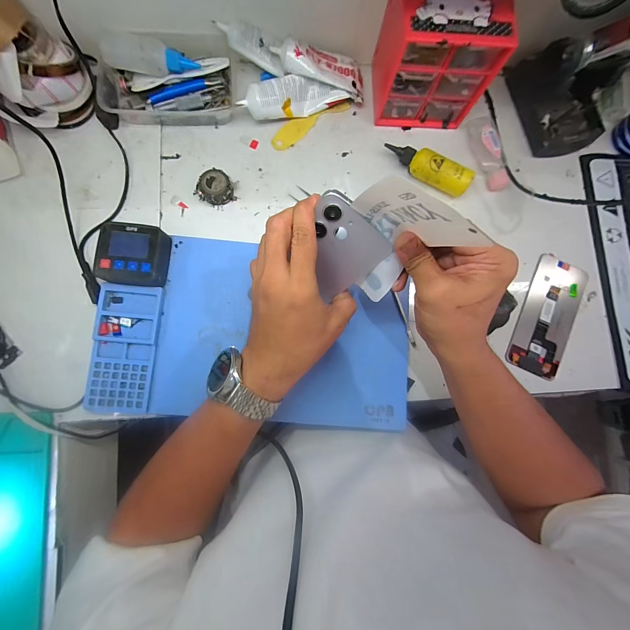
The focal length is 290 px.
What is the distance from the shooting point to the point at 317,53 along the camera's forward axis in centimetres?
38.5

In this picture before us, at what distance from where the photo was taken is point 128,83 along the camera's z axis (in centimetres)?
37.7

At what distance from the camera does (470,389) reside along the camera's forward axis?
0.876 ft

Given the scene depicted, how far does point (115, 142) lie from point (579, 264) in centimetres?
64.9

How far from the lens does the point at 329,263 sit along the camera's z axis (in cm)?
27.2

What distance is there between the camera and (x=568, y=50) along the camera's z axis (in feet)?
1.118

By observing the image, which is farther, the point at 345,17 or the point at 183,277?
the point at 345,17

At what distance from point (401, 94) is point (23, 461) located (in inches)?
25.20

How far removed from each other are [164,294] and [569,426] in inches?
62.92

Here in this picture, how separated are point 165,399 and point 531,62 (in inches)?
25.43

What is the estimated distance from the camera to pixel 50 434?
0.342m

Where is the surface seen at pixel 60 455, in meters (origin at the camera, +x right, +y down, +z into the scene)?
(-0.304, 0.168, 0.348)

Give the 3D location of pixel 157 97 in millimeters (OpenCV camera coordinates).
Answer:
(-205, -282, 379)

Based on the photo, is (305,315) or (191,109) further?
(191,109)

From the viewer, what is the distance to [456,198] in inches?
16.40

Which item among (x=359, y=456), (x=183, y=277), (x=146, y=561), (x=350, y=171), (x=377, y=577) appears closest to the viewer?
(x=377, y=577)

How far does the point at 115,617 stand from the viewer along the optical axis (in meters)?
0.199

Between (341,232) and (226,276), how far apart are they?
183 mm

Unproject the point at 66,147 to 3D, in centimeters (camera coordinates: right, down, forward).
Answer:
(-32.8, -22.1, 38.6)

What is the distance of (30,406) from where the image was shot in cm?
34.1

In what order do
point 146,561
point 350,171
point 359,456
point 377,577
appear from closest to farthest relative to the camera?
point 377,577 → point 146,561 → point 359,456 → point 350,171

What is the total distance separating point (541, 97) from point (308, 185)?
1.091ft

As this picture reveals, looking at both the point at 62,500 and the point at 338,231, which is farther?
the point at 62,500
